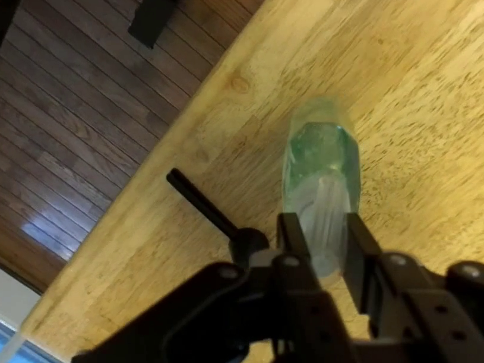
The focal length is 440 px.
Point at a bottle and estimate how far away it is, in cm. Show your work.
Position in the image: (322, 163)
Edges: (283, 191), (359, 191)
Apparent span = 359 - 283 = 76 px
True span: about 3.4 cm
Depth = focal length * true span / apparent span = 440 * 3.4 / 76 = 19.7 cm
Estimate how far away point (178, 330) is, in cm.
9.7
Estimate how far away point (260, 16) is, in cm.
31.4
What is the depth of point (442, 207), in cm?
35.0
